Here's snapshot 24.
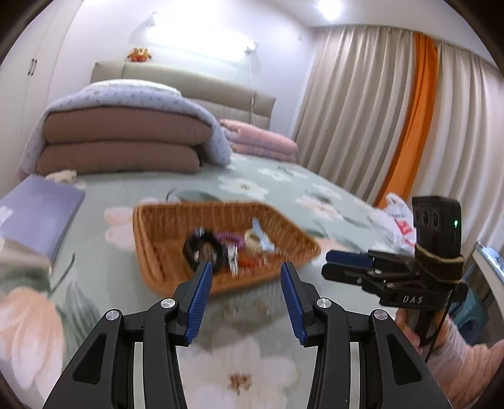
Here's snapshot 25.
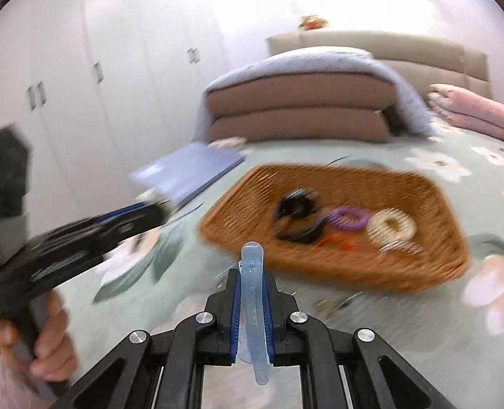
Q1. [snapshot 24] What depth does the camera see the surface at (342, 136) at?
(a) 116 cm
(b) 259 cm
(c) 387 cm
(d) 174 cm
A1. d

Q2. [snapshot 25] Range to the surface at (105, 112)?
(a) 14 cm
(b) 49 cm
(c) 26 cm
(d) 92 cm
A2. d

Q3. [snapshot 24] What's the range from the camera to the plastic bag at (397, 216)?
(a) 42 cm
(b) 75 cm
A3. b

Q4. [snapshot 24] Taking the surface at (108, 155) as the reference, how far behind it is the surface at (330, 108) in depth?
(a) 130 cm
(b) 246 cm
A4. a

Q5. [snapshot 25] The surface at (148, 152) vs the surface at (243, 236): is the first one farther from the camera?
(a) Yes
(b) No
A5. a

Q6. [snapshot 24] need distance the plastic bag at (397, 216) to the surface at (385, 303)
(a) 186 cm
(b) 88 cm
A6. b

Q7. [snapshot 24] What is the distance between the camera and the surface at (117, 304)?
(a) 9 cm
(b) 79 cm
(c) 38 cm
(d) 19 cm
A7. d

